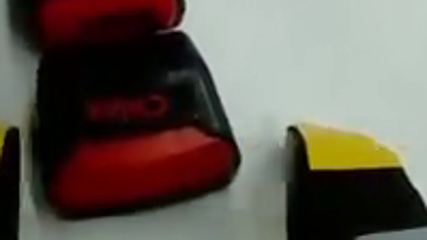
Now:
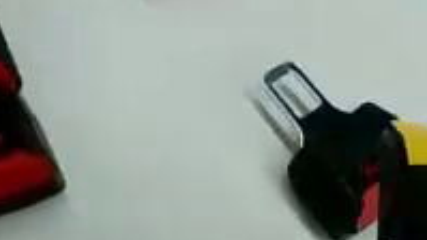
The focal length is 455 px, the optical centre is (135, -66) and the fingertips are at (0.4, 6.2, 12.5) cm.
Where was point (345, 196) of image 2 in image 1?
out of view
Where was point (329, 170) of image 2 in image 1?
out of view
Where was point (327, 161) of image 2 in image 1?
out of view
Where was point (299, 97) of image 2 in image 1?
out of view
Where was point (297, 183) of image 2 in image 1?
out of view
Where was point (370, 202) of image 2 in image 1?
out of view
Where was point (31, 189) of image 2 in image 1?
[194, 183]
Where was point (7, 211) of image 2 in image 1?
[148, 207]
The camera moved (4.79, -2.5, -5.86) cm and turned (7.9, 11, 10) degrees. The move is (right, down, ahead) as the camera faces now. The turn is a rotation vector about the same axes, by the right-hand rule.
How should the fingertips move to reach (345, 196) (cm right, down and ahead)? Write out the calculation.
Same point in image 1: out of view, so can't triangulate
Estimated depth ~ 14.0 cm
Right of the camera ~ 8.1 cm
Down from the camera ~ 10.1 cm
From the fingertips = (right, down, depth) - fingertips = (8.1, 10.1, 14.0) - (0.4, 6.2, 12.5) = (7.7, 3.9, 1.5) cm
Between the fingers? no
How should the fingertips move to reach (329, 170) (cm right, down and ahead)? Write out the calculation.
Same point in image 1: out of view, so can't triangulate
Estimated depth ~ 15.0 cm
Right of the camera ~ 7.7 cm
Down from the camera ~ 9.3 cm
From the fingertips = (right, down, depth) - fingertips = (7.7, 9.3, 15.0) - (0.4, 6.2, 12.5) = (7.3, 3.1, 2.5) cm
Between the fingers? no
